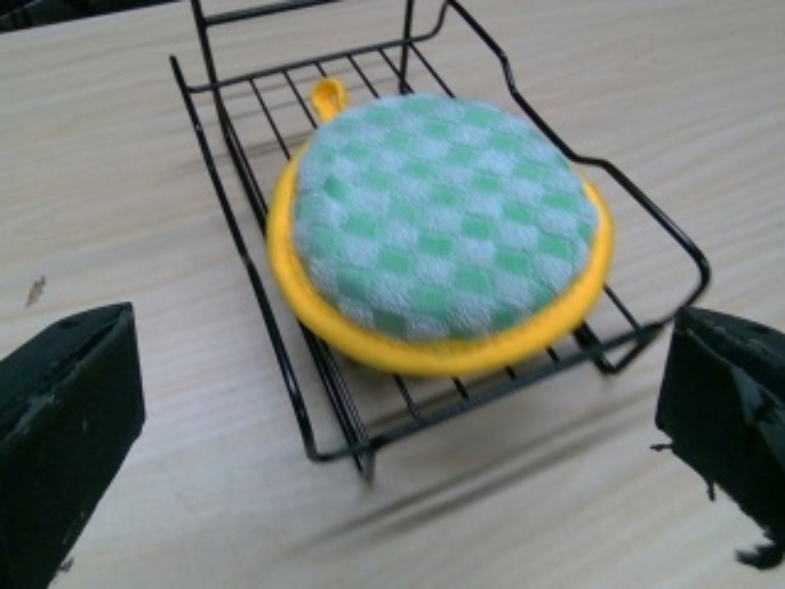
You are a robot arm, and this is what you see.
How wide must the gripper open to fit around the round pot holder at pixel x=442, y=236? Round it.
12 cm
